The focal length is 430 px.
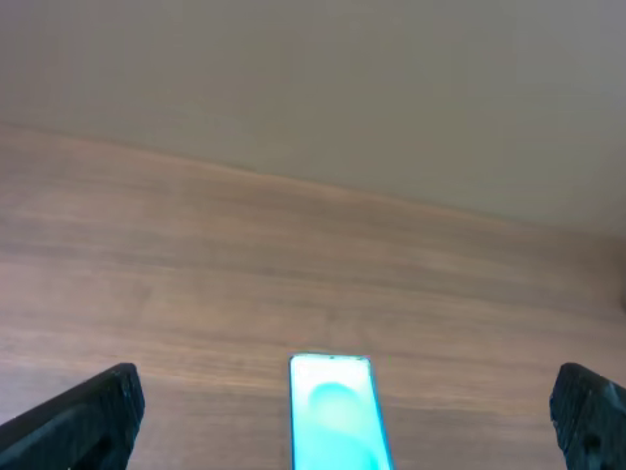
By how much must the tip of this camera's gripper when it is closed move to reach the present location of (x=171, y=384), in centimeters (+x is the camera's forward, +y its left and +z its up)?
(22.3, 11.0, -7.5)

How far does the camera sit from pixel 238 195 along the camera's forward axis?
56.3 cm

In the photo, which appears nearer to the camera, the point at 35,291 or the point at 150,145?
the point at 35,291

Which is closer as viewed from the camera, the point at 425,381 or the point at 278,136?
the point at 425,381

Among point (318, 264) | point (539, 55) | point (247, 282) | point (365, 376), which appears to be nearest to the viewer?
point (365, 376)

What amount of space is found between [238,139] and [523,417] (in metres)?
0.487

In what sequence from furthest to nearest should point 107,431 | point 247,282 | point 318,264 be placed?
1. point 318,264
2. point 247,282
3. point 107,431

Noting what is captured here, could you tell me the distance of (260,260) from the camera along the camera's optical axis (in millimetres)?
460

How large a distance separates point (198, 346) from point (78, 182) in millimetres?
282

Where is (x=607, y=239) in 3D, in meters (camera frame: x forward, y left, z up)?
(0.717, -0.532, -0.008)

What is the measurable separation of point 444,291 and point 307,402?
0.775 feet

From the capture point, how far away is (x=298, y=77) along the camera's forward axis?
1.856 feet

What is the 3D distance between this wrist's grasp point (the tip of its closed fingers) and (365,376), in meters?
0.269

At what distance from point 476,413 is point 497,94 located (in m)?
0.441

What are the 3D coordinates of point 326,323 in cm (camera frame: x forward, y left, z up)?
(40.2, -1.4, -8.4)

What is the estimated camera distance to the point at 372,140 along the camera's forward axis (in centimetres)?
61.6

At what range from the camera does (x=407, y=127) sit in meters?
0.607

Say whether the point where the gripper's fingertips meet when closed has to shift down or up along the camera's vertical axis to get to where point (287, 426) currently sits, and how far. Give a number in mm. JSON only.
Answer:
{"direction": "down", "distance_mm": 104}

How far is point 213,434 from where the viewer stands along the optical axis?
0.292m

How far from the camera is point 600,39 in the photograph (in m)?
0.540

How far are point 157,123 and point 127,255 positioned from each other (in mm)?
245

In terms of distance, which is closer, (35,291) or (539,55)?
(35,291)

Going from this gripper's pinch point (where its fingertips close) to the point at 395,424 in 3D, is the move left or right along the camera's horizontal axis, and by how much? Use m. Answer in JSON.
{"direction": "right", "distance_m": 0.057}

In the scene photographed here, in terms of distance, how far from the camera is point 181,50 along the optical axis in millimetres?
544

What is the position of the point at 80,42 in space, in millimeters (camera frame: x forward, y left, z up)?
(537, 282, 234)

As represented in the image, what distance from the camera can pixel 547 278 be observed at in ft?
1.826

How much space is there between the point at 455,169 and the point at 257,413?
485 millimetres
